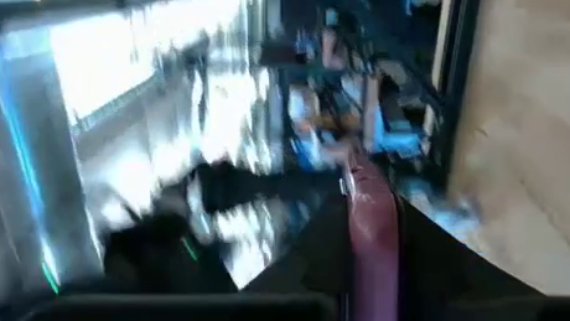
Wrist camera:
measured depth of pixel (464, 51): 23.2 inches
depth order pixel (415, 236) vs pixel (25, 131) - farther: pixel (25, 131)
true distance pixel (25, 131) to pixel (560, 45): 110.2 inches
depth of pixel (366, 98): 91.3 inches
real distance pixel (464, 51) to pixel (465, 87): 2.3 inches
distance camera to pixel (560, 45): 14.4 inches
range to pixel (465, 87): 24.0 inches
